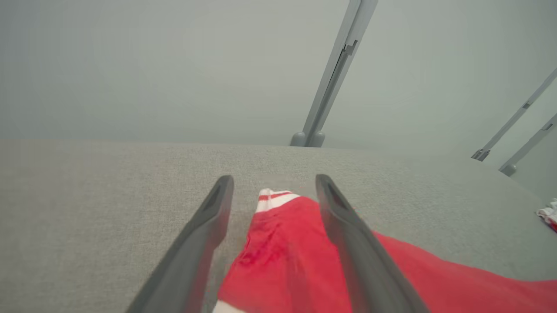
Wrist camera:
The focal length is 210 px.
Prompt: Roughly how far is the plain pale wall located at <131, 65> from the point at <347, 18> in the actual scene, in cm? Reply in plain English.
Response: That's roughly 46.3 cm.

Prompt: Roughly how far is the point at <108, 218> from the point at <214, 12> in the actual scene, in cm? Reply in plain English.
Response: That's roughly 40.9 cm.

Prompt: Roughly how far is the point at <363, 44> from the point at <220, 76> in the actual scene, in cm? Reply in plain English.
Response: That's roughly 34.2 cm.

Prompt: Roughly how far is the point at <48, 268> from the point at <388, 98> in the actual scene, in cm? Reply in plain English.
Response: That's roughly 72.9 cm.

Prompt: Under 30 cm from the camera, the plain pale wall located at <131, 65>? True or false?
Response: False.

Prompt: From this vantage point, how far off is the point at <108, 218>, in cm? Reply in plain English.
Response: It's 15.5 cm away.

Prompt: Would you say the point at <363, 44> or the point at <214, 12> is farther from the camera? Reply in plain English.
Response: The point at <363, 44> is farther.

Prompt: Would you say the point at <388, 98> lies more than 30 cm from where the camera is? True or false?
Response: True.

